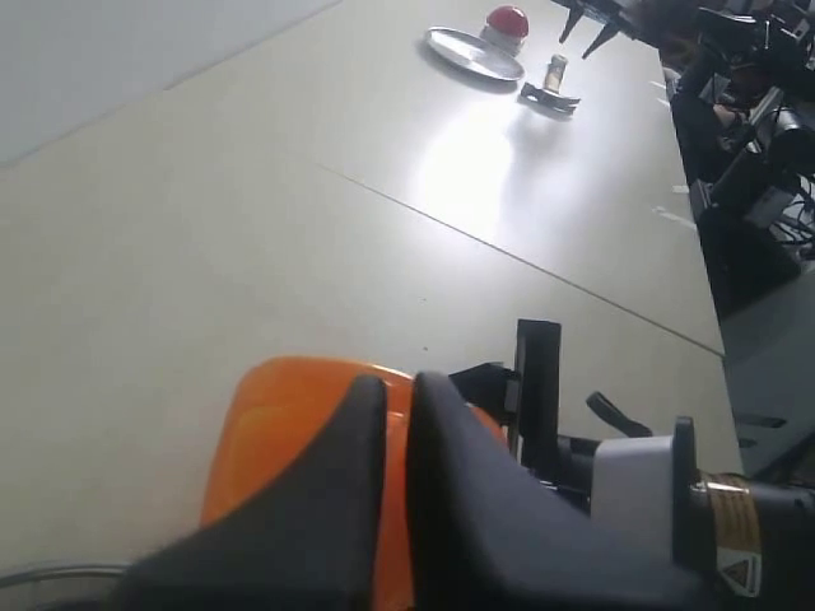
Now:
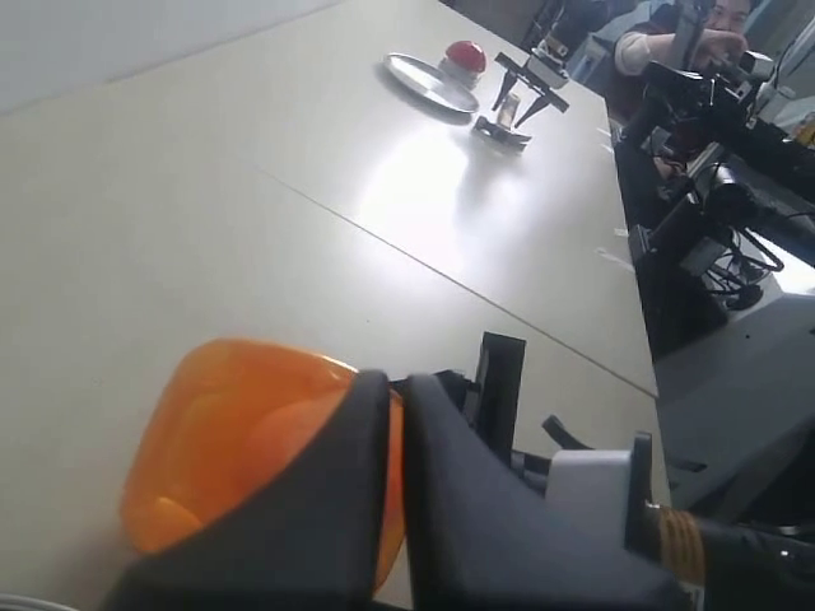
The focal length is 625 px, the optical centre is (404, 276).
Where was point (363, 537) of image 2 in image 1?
on the gripper
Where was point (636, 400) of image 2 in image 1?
[701, 360]
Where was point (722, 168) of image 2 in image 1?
[785, 113]
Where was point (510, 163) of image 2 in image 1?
[560, 128]
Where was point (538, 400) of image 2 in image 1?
[598, 366]
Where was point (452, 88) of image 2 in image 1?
[496, 57]
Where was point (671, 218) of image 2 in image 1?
[733, 170]
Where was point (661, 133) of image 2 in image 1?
[720, 79]
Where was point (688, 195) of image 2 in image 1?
[749, 144]
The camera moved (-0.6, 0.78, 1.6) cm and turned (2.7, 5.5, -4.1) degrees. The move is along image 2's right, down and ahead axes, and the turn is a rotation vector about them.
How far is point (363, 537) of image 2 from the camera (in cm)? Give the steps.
Match in image 1: it moves with the camera, so can't triangulate
Depth ≈ 6.5 cm
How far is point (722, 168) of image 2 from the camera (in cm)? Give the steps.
Match in image 1: (785, 113)
Lens distortion: small
Corrected for the turn = (785, 113) rotated by (-2.7, -5.5, 4.1) degrees = (713, 175)
Disparity in x = 713 − 722 = -9 px, too small to triangulate
Depth ≈ 83.6 cm
